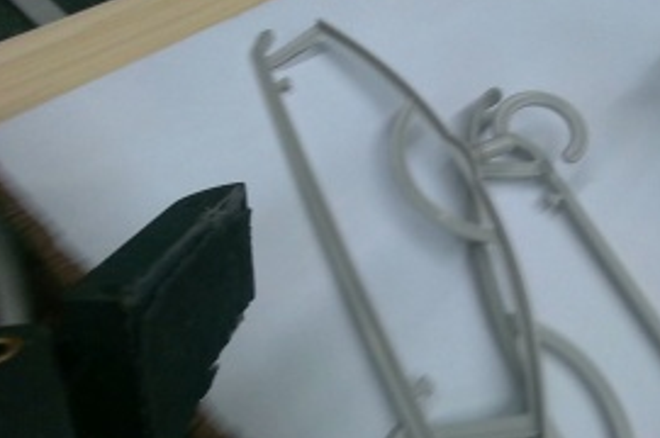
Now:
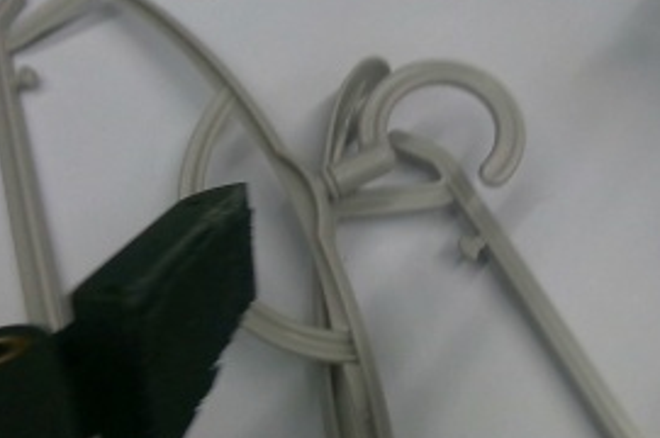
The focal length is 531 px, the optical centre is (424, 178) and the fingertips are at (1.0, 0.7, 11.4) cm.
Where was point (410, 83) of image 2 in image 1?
[519, 104]
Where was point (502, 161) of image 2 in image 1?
[576, 149]
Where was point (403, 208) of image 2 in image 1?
[512, 174]
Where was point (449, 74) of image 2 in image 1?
[542, 100]
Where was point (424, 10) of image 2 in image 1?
[518, 61]
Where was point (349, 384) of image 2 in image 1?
[490, 256]
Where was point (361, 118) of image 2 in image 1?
[496, 118]
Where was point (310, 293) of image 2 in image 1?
[464, 211]
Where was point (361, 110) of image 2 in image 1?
[495, 114]
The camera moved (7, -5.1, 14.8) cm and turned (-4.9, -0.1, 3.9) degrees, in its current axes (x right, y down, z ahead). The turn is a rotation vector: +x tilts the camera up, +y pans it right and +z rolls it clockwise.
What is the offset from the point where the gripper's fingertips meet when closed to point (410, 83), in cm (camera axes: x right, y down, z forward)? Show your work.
Match in image 1: (519, 104)
Lens distortion: small
With the camera's turn undone = (519, 104) rotated by (4.9, 0.1, -3.9) degrees = (515, 51)
Disparity in x = 515 - 410 = 105 px
Pixels from centre = 515 - 424 = 91 px
Depth = (focal length * move right - pixels from centre * move ahead) / disparity = (531 * 7 - 91 * 14.8) / 105 = (3717 - 1346.8) / 105 = 2370.2 / 105 = 22.6 cm
Right of the camera = (x - centre x) * depth / focal length = (410 - 424) * 22.6 / 531 = -0.6 cm
Down from the camera = (y - centre y) * depth / focal length = (83 - 178) * 22.6 / 531 = -4.0 cm
From the fingertips = (right, down, depth) - fingertips = (-0.6, -4.0, 22.6) - (1.0, 0.7, 11.4) = (-1.6, -4.7, 11.2) cm
Would closing now pinch that exact spot? no
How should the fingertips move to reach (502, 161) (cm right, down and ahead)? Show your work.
Match in image 1: (576, 149)
Lens distortion: small
With the camera's turn undone = (576, 149) rotated by (4.9, 0.1, -3.9) degrees = (575, 93)
Disparity in x = 575 - 502 = 73 px
Pixels from centre = 575 - 424 = 151 px
Depth = (focal length * move right - pixels from centre * move ahead) / disparity = (531 * 7 - 151 * 14.8) / 73 = (3717 - 2234.8) / 73 = 1482.2 / 73 = 20.3 cm
Right of the camera = (x - centre x) * depth / focal length = (502 - 424) * 20.3 / 531 = 3.0 cm
Down from the camera = (y - centre y) * depth / focal length = (161 - 178) * 20.3 / 531 = -0.6 cm
From the fingertips = (right, down, depth) - fingertips = (3.0, -0.6, 20.3) - (1.0, 0.7, 11.4) = (2.0, -1.3, 8.9) cm
Would closing now pinch that exact spot? no
